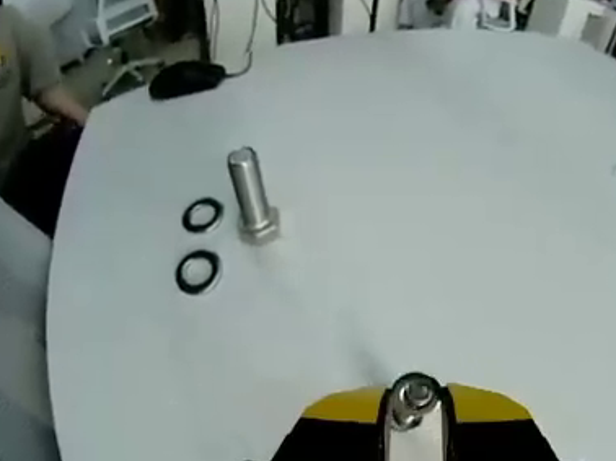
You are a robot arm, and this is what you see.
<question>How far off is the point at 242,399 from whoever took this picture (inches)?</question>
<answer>Somewhere near 7 in.</answer>
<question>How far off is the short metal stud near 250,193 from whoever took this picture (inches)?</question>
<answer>Somewhere near 8 in.</answer>
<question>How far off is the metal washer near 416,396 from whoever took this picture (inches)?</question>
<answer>Somewhere near 4 in.</answer>
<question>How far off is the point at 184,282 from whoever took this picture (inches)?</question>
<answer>Somewhere near 9 in.</answer>
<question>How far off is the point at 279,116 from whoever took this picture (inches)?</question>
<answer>Somewhere near 14 in.</answer>
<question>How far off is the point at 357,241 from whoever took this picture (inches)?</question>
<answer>Somewhere near 9 in.</answer>
